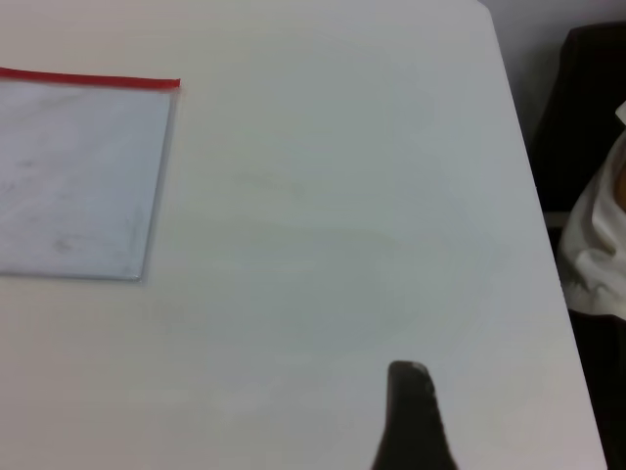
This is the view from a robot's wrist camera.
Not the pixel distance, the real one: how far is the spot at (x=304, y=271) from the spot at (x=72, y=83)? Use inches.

12.4 inches

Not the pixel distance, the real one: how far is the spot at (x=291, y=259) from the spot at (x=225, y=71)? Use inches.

9.5 inches

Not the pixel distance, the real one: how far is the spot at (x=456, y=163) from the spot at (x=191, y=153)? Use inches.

10.5 inches

